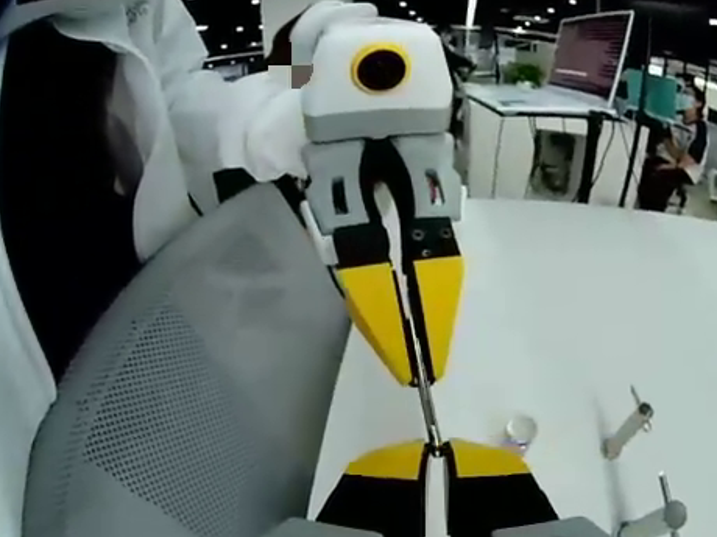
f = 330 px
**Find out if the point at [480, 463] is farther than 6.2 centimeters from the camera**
yes

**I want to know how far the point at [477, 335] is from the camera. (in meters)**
about 0.302 meters

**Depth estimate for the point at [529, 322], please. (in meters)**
about 0.301 meters

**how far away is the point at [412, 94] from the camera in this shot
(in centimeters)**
about 14.4 centimeters

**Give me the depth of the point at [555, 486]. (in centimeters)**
about 16.5 centimeters

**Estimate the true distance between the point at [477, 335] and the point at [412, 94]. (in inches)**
about 9.3 inches

